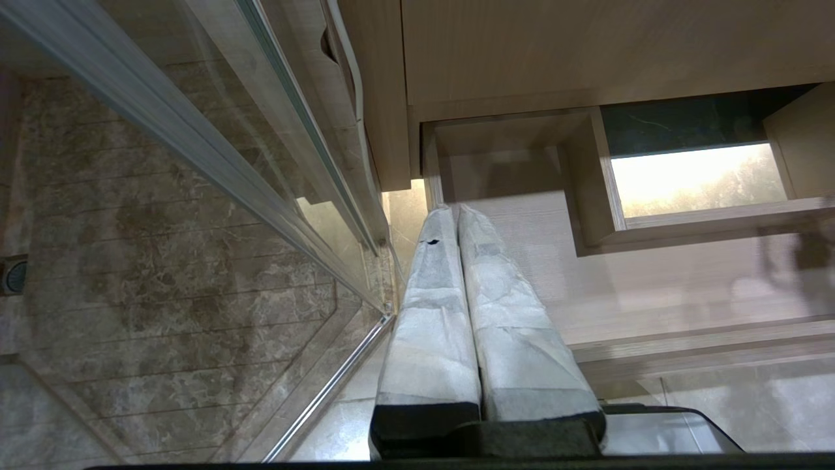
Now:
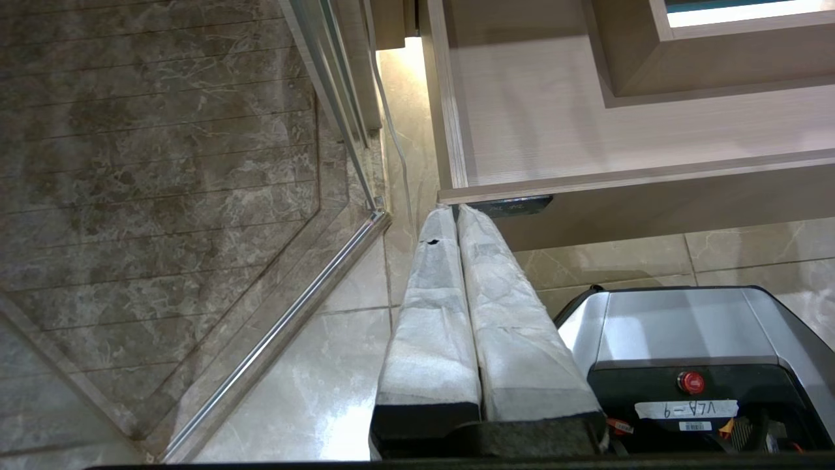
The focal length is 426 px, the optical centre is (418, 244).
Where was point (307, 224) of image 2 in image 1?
[326, 322]
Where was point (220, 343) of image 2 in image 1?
[252, 428]
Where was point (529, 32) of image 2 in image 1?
[515, 188]
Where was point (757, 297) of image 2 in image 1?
[697, 422]
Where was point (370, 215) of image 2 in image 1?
[380, 319]
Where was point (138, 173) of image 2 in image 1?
[178, 274]
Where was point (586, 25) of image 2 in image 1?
[562, 183]
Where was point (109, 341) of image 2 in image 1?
[157, 427]
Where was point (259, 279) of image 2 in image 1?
[285, 371]
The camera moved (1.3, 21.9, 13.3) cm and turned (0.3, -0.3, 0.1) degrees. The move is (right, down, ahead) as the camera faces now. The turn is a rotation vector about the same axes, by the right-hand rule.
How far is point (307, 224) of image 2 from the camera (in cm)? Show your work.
Same point in image 1: (326, 322)
Lens distortion: small
Corrected for the turn = (326, 322) rotated by (-0.3, 0.3, -0.1) degrees = (328, 324)
Parallax in y = 324 − 224 = 100 px
Pixels from centre = 324 − 244 = 80 px
Depth = (focal length × move down − pixels from centre × move ahead) ÷ parallax = (426 × 21.9 − 80 × 13.3) ÷ 100 = (9329.4 − 1064) ÷ 100 = 8265.4 ÷ 100 = 82.7 cm
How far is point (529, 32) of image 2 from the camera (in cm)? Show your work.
Same point in image 1: (515, 188)
Lens distortion: small
Corrected for the turn = (515, 188) rotated by (-0.3, 0.3, -0.1) degrees = (517, 190)
Parallax in y = 190 − 32 = 158 px
Pixels from centre = 190 − 244 = -54 px
Depth = (focal length × move down − pixels from centre × move ahead) ÷ parallax = (426 × 21.9 − (-54) × 13.3) ÷ 158 = (9329.4 − (-718.2)) ÷ 158 = 10047.6 ÷ 158 = 63.6 cm
